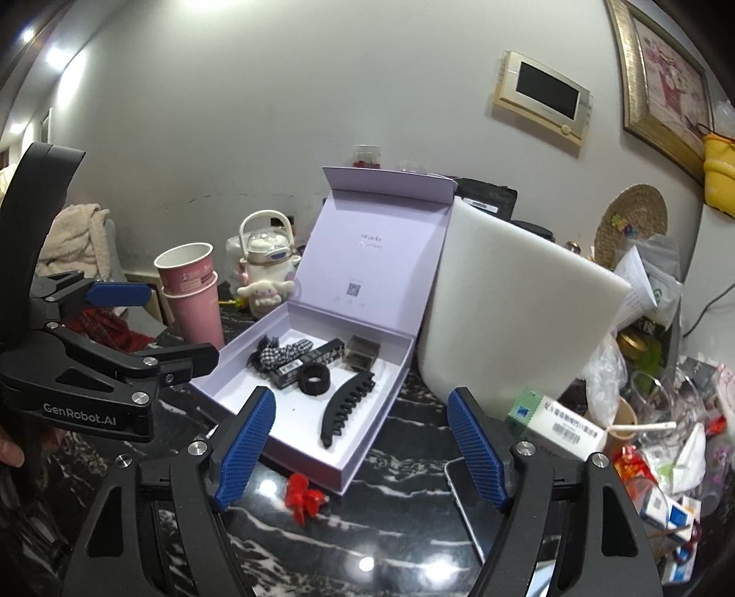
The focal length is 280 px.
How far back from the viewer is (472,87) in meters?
0.427

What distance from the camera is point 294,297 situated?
45.9 centimetres

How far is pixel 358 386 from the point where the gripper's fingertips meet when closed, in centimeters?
23.9

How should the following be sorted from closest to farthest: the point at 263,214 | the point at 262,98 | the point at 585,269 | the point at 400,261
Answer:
the point at 585,269, the point at 400,261, the point at 263,214, the point at 262,98

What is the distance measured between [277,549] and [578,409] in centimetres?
42.4

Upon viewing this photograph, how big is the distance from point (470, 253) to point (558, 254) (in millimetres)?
110

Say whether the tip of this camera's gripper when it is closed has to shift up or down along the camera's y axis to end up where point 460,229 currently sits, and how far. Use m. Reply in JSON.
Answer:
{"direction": "up", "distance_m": 0.140}

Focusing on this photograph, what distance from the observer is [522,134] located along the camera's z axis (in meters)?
0.453

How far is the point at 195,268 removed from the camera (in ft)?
1.016

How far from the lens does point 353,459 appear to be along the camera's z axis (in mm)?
254

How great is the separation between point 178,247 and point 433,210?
0.399 meters

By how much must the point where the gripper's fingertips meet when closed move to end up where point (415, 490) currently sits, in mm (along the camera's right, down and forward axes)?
(56, 152, 126)

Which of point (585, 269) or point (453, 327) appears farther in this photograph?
point (453, 327)

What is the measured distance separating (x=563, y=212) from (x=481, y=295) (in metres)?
0.464

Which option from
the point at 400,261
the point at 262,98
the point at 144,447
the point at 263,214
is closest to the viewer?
the point at 144,447

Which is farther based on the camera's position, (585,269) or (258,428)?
(585,269)

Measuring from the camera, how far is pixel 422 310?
0.394 m

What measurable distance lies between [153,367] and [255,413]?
51 mm

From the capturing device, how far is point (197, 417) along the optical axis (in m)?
0.310

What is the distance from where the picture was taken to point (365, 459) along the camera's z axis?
0.289 m

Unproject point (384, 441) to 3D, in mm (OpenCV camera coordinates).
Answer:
(27, 152, 312)

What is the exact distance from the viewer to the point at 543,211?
0.527 m

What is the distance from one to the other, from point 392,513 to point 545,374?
0.215 meters

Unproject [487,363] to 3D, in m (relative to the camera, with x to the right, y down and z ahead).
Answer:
(0.145, 0.058, 0.302)

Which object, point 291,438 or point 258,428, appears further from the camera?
point 291,438

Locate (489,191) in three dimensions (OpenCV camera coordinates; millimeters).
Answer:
(196, -188, 378)

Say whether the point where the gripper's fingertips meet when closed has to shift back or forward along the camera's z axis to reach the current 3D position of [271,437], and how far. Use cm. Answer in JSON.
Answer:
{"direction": "forward", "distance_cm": 11.8}
